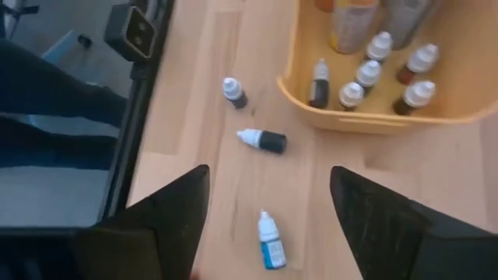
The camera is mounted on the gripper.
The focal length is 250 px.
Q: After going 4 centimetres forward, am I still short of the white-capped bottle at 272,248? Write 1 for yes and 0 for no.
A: 1
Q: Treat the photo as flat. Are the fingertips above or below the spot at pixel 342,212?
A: above
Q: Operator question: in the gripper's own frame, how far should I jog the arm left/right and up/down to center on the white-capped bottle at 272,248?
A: 1.0 centimetres to the right and 10.7 centimetres down
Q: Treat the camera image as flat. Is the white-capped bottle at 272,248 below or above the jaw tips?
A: below
